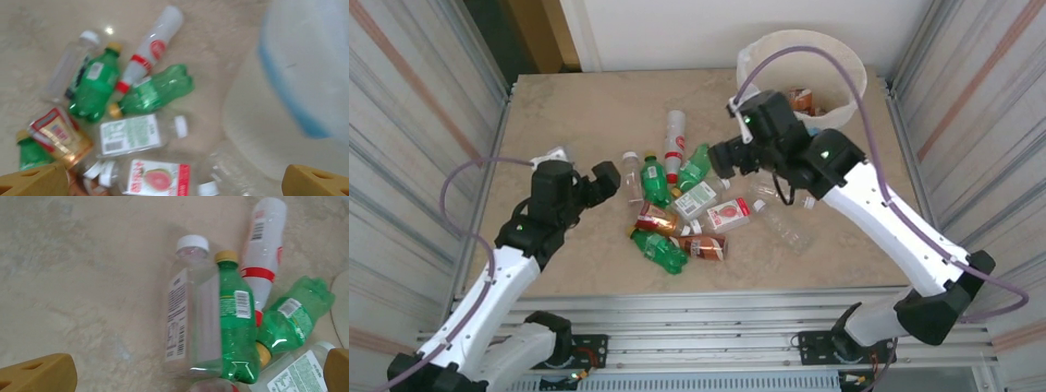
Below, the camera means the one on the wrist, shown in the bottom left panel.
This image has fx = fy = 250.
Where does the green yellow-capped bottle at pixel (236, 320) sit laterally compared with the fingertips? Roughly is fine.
right by 4 centimeters
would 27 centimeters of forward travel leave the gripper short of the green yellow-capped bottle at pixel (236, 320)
no
